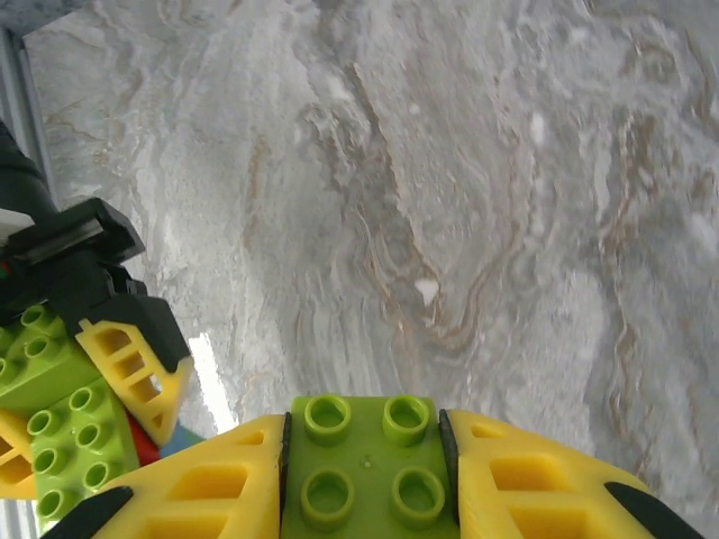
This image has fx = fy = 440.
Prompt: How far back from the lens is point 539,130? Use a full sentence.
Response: Along the camera's viewing axis, point 539,130 is 0.390 m out.

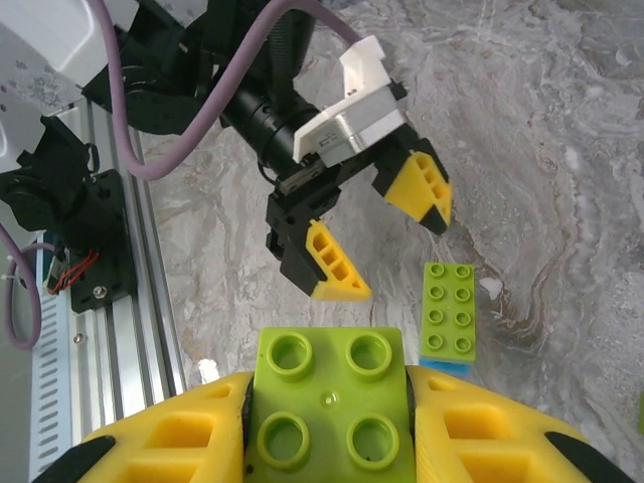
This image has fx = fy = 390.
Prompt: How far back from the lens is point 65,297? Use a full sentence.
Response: Along the camera's viewing axis, point 65,297 is 0.435 m out.

